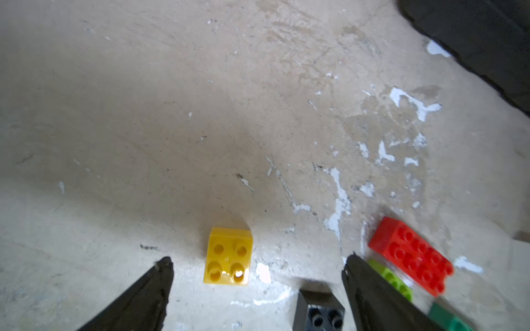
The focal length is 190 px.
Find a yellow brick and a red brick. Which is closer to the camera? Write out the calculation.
Yellow brick: at (227, 256), depth: about 13.0 cm
Red brick: at (411, 255), depth: about 15.6 cm
Comparison: 13.0 < 15.6
Answer: yellow brick
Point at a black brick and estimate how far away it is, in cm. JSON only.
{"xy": [318, 310], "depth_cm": 14.1}
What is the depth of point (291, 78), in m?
0.166
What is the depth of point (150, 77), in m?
0.148
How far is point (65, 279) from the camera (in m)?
0.132
